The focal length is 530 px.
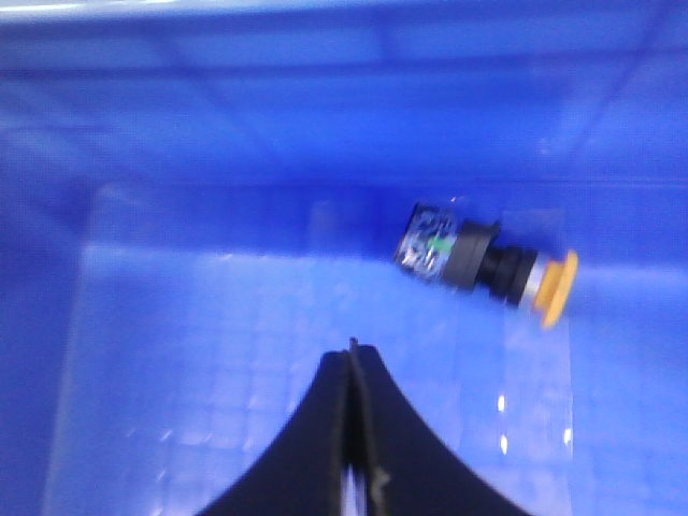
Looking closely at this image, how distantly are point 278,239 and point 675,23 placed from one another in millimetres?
208

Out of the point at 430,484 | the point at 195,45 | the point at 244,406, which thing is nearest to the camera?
the point at 430,484

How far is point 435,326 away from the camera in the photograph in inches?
10.90

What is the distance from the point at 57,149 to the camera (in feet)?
0.89

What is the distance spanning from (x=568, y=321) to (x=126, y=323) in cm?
24.1

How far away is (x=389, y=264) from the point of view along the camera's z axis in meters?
0.29

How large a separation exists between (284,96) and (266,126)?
0.03 meters

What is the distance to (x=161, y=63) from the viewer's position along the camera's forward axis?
17.9 centimetres

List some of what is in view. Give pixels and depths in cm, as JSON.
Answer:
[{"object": "blue box", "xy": [215, 321], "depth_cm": 29.9}, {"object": "yellow button", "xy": [489, 263], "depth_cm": 25.0}]

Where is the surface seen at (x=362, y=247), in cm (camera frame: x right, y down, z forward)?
(1.2, 0.1, 29.0)

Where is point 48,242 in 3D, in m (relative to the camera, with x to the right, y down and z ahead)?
(-0.160, -0.002, 0.293)

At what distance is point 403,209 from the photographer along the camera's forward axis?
28.8 centimetres

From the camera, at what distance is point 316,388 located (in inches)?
3.73

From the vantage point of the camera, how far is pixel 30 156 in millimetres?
270

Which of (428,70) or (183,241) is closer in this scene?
(428,70)

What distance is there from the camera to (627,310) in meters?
0.26

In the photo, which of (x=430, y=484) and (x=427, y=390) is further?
(x=427, y=390)

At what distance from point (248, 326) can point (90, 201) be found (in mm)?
124
